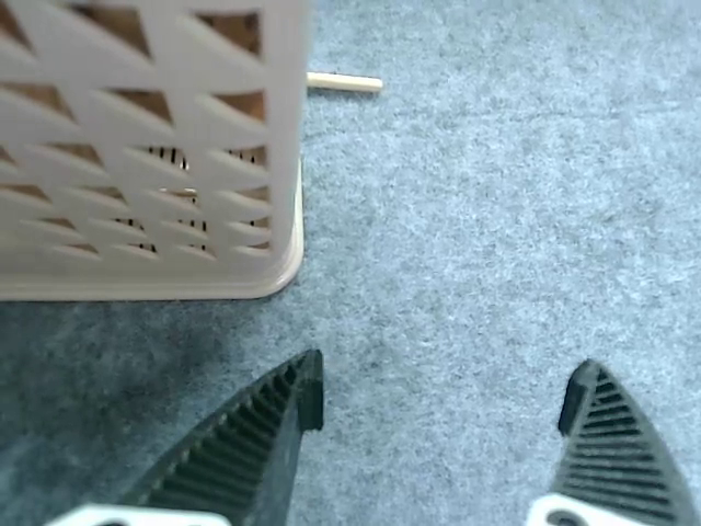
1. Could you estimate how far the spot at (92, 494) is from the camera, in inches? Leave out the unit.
5.6
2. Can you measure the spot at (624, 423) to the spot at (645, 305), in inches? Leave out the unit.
4.4
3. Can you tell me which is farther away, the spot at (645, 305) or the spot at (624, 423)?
spot at (645, 305)
